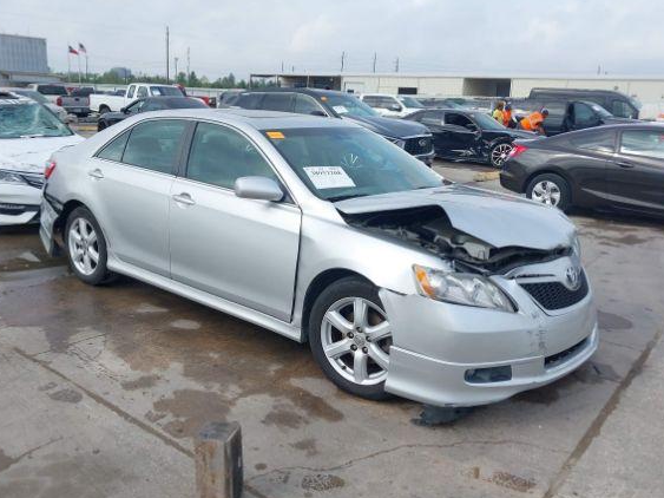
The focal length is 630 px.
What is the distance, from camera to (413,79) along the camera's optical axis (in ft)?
176

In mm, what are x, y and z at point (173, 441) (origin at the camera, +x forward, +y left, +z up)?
(3204, 805, -981)

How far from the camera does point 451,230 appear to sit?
12.6ft

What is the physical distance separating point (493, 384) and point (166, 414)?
5.81 ft

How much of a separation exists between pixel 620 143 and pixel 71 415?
26.7ft

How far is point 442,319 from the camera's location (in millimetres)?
3235

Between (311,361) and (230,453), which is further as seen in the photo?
(311,361)

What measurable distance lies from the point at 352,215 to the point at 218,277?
1.13 metres

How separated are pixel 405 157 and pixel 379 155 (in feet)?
0.98

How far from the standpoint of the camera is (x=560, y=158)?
9.32 metres

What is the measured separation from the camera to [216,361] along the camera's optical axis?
415 centimetres

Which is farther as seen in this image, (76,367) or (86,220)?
(86,220)

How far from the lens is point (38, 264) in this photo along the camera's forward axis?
6.20m

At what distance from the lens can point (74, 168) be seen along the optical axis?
17.9ft

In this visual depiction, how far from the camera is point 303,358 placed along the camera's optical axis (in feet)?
13.9

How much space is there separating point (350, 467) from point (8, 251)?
511 centimetres

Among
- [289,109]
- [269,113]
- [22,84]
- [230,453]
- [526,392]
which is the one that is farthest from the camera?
[22,84]

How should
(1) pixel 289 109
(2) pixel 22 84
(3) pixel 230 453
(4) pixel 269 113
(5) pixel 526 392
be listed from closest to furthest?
(3) pixel 230 453
(5) pixel 526 392
(4) pixel 269 113
(1) pixel 289 109
(2) pixel 22 84

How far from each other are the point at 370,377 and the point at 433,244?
843mm

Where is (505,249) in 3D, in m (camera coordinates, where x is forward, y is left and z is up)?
(3.58, -0.98, 0.00)

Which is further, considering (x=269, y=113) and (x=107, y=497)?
(x=269, y=113)

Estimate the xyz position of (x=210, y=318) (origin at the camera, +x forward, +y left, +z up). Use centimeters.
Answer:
(491, 95, -54)

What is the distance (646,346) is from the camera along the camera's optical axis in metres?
4.66
